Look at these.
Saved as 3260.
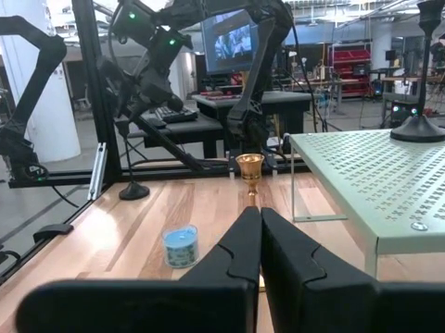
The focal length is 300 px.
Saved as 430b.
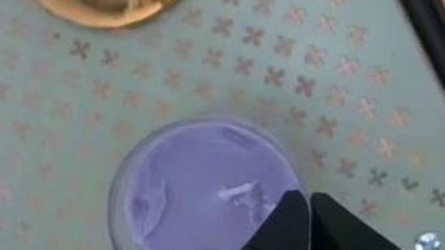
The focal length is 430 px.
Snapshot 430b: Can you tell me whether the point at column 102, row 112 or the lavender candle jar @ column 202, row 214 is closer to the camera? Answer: The lavender candle jar @ column 202, row 214
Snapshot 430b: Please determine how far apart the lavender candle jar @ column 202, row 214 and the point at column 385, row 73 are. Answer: 0.073 meters
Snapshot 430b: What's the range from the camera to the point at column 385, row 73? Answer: 0.132 meters
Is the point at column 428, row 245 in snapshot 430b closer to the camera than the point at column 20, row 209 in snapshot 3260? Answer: Yes
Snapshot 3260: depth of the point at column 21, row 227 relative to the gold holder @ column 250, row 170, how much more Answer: 1.885 meters
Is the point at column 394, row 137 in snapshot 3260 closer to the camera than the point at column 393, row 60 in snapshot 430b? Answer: No
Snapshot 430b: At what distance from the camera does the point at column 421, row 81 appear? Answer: 0.133 meters
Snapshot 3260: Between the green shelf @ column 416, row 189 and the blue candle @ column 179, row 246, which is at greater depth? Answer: The blue candle
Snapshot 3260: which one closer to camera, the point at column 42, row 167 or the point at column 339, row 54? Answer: The point at column 42, row 167
